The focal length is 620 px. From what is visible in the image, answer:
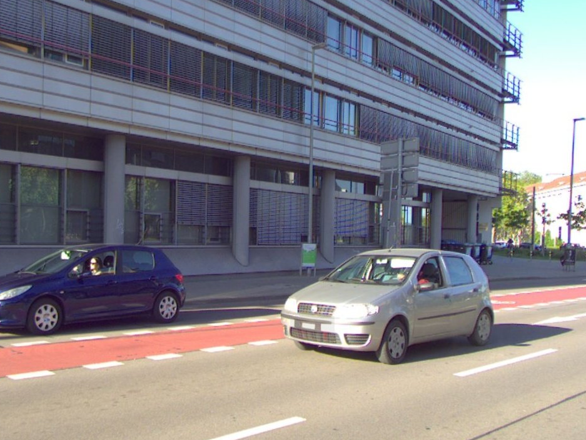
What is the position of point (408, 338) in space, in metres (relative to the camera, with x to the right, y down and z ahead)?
(1.48, 1.51, 8.53)

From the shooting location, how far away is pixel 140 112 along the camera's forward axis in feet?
58.6

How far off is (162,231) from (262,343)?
1159cm

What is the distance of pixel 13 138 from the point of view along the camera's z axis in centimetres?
1583

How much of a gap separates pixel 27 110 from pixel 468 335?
36.9 ft

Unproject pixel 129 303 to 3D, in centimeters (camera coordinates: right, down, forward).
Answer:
(-299, 146, 1101)

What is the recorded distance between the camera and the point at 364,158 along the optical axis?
94.4 ft

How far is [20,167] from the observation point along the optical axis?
1600cm

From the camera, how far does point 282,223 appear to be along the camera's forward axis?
2572 centimetres

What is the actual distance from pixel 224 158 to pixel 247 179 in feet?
3.87

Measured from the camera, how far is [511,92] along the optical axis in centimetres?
4605

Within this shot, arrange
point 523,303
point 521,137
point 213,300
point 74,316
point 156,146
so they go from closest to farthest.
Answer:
point 74,316 → point 213,300 → point 523,303 → point 156,146 → point 521,137

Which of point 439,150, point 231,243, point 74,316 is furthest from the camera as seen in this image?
point 439,150

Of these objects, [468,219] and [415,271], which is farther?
[468,219]

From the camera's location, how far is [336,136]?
26808mm

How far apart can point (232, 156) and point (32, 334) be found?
569 inches

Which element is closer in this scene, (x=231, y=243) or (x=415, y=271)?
(x=415, y=271)

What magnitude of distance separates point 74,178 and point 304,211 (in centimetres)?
1166

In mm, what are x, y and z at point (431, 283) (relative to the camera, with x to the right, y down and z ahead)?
(1825, 842, 8852)

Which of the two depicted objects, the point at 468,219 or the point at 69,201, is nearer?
the point at 69,201

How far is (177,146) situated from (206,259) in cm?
382

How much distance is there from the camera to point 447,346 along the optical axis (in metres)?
9.62

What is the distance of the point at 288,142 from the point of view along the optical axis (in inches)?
945
